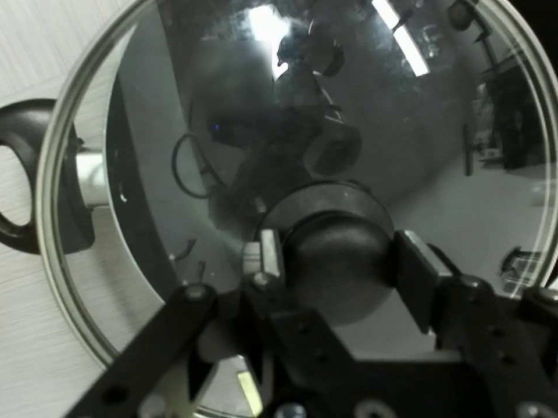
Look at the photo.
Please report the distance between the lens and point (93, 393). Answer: 82mm
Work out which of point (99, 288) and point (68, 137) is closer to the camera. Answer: point (68, 137)
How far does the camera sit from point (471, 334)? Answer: 99mm
